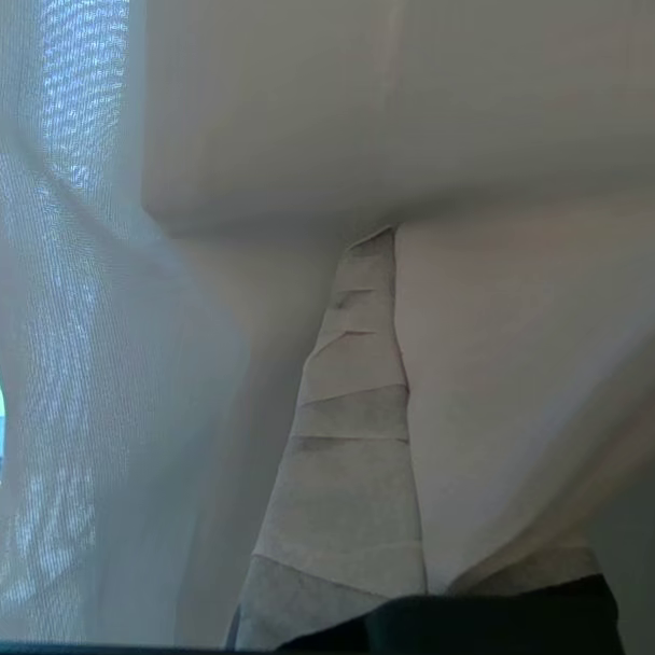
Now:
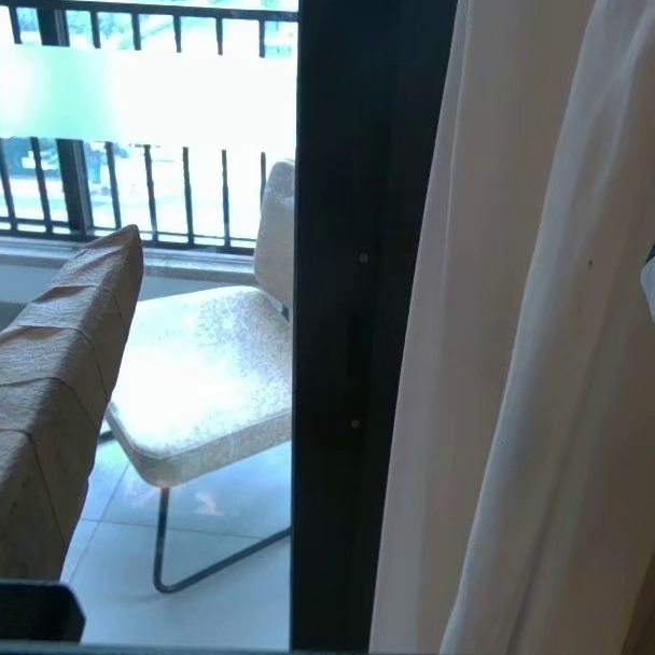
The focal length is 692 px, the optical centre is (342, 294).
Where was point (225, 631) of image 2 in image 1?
out of view
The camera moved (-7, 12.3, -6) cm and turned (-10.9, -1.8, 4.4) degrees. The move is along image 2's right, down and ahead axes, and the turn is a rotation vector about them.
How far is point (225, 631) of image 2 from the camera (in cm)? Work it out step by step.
In image 1: out of view, so can't triangulate
Estimated depth ≈ 146.6 cm
